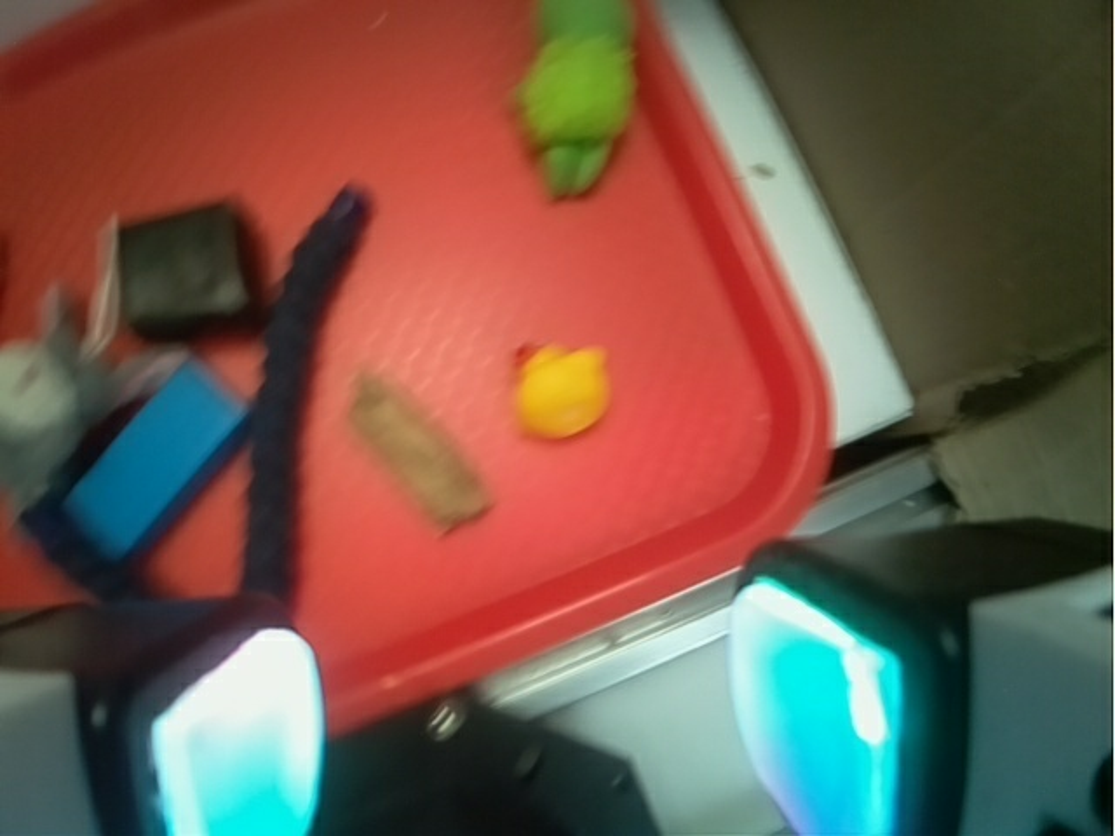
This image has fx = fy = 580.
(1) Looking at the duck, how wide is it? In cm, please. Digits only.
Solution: 4
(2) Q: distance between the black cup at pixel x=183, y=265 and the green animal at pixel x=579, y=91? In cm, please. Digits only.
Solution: 16
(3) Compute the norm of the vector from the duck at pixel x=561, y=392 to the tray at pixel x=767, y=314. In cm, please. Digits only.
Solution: 9
